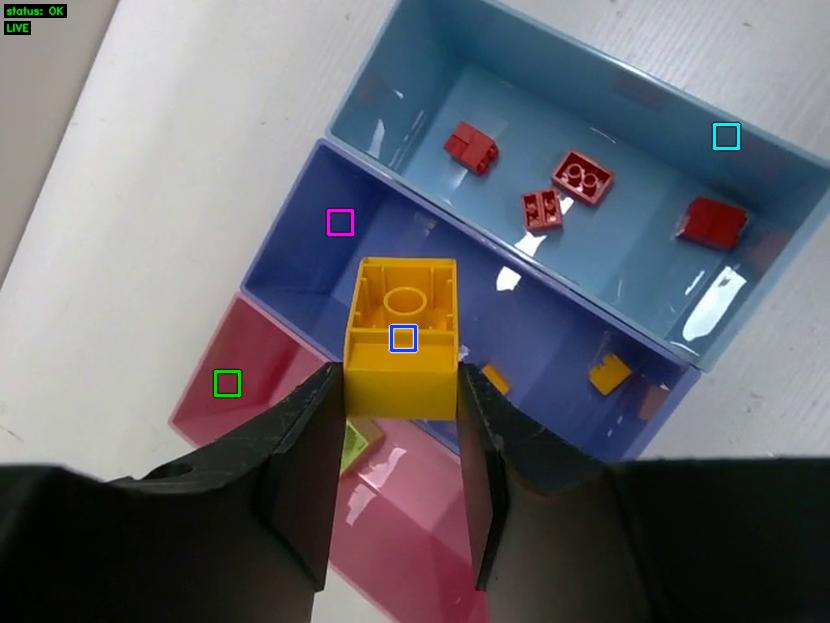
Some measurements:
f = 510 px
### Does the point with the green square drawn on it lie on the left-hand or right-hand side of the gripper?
Left

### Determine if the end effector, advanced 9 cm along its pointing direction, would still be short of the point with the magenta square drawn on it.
Yes

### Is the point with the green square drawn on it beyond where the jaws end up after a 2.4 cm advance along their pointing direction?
Yes

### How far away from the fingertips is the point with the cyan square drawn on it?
13.7 cm

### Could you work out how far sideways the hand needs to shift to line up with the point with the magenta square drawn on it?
3.3 cm to the left

